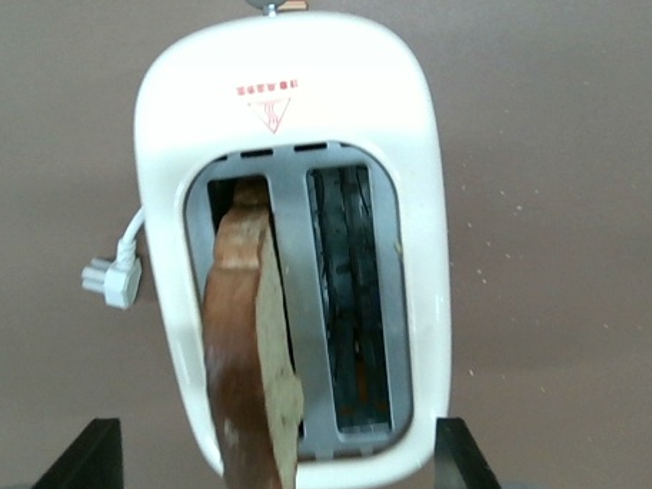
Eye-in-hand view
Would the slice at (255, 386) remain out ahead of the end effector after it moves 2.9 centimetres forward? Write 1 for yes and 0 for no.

0

